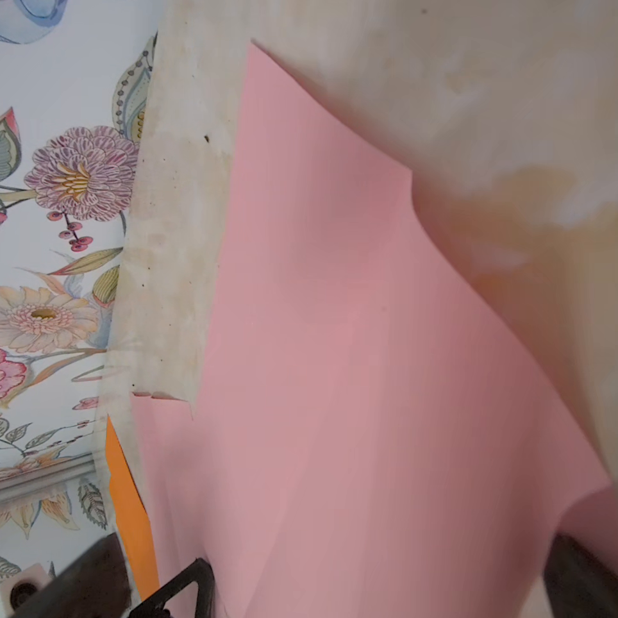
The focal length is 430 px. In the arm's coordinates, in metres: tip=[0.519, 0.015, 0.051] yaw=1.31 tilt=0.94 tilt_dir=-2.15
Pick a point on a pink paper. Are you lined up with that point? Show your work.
Pink paper: at (379, 463)
Where the gripper would land if lowered vertically: (454, 501)
Error right in the image ~ -0.030 m
Error up in the image ~ -0.002 m
Image right, in the arm's axes = (cos(yaw), sin(yaw)) = (cos(1.31), sin(1.31)) = (0.258, 0.966)
Image up, in the arm's axes = (-sin(yaw), cos(yaw)) = (-0.966, 0.258)
Move = error right * image right + error up * image up = -0.030 * (0.258, 0.966) + (-0.002) * (-0.966, 0.258) = (-0.006, -0.029) m
New position = tip + move = (0.519, 0.015) + (-0.006, -0.029) = (0.513, -0.014) m
Length of the move = sqrt((-0.006)**2 + (-0.029)**2) = 0.030 m
Lined up (within 0.02 m)? 0.030 >= 0.02, so no
